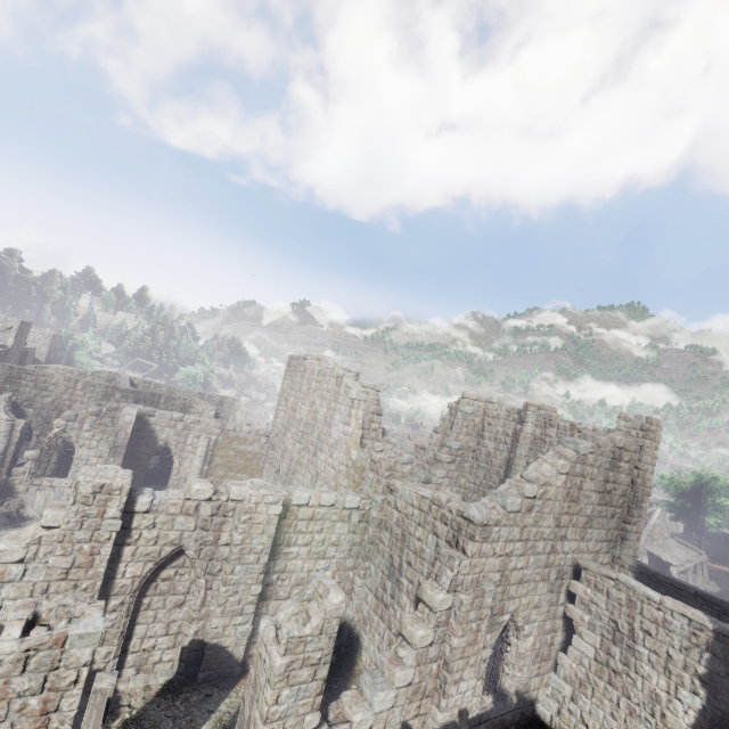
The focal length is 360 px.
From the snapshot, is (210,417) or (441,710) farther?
(210,417)

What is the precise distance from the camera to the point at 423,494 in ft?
43.2

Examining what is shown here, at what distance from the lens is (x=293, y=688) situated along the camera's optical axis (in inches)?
305

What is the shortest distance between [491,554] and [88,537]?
1162 centimetres

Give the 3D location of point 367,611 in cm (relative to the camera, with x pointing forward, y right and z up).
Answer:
(1412, 11, -955)

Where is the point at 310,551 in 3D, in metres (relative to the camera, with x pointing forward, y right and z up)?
(13.65, -2.03, -7.02)

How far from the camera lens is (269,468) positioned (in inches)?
1064

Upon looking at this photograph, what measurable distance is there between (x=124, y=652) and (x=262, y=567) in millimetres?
4387

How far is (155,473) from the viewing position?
89.0ft

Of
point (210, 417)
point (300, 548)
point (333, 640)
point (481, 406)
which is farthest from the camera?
point (210, 417)

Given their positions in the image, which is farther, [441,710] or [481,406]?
[481,406]

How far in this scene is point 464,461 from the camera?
23531 millimetres

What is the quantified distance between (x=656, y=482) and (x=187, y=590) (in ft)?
187

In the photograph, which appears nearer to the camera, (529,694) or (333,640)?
(333,640)

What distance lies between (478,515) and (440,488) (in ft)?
39.9

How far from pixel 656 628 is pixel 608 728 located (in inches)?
144

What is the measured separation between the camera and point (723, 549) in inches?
1909

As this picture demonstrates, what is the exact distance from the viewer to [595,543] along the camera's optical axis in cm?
1456

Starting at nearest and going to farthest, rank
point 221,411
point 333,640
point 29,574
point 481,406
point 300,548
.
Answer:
point 333,640
point 29,574
point 300,548
point 481,406
point 221,411

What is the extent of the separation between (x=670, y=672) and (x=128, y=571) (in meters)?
16.3

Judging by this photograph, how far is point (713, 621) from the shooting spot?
10.3 metres

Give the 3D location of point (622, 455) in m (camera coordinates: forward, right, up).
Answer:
(15.16, 10.73, -3.77)

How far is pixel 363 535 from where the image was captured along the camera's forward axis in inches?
584
